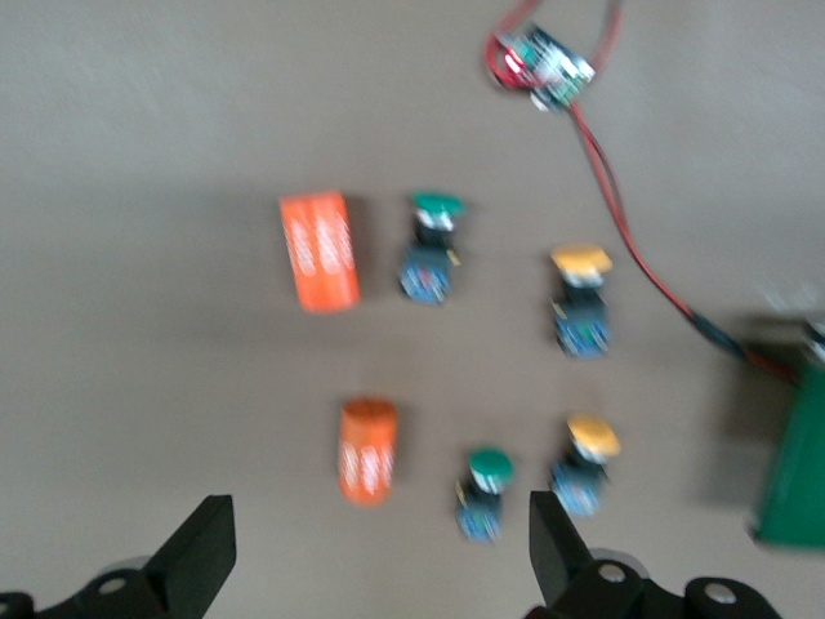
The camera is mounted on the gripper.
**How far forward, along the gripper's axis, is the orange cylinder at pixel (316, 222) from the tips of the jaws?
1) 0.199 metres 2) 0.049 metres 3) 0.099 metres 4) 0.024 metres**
1

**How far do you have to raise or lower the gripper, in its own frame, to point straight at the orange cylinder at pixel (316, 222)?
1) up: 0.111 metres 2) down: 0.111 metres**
1

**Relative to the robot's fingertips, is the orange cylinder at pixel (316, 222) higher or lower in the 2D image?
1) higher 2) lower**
1

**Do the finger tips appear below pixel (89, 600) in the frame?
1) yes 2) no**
2

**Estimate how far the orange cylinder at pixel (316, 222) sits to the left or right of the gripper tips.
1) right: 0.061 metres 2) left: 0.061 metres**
2

